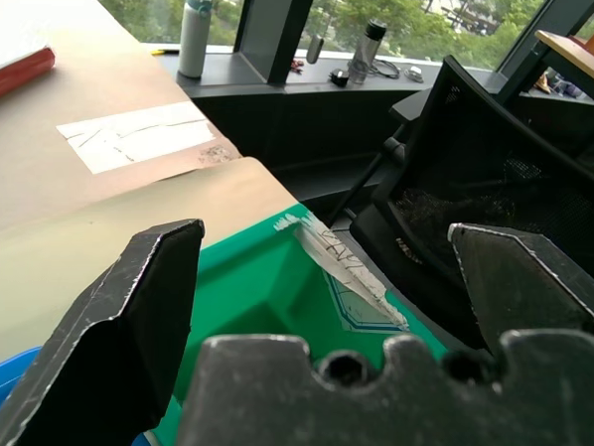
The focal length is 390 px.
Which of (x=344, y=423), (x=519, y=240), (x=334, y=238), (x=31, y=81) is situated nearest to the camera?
(x=344, y=423)

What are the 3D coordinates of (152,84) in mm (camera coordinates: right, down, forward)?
(-158, -151, 428)

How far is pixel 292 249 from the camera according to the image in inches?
9.35

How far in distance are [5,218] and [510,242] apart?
11.48 inches

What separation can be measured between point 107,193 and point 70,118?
0.326ft

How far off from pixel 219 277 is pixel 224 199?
0.459 ft

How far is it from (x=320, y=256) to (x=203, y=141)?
21.2 cm

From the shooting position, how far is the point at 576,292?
6.2 centimetres

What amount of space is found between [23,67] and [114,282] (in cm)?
39.9

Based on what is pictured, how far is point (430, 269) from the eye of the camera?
0.831 m

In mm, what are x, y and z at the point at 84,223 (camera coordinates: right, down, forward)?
(-148, 0, 273)

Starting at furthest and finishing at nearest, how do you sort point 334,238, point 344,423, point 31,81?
point 31,81 → point 334,238 → point 344,423

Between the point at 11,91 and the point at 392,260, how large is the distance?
2.382 feet

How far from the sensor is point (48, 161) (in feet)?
0.995

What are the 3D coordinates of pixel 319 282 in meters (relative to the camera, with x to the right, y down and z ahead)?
(0.013, 0.035, 0.230)

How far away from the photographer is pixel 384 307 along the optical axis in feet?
0.726

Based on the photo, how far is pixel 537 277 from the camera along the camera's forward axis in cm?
6.9

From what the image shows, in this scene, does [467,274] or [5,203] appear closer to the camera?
[467,274]

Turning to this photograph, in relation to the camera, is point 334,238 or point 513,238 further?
point 334,238

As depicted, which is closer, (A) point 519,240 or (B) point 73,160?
(A) point 519,240

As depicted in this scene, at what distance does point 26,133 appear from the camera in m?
0.317

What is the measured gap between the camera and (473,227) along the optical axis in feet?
0.303

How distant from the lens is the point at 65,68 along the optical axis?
0.392 m
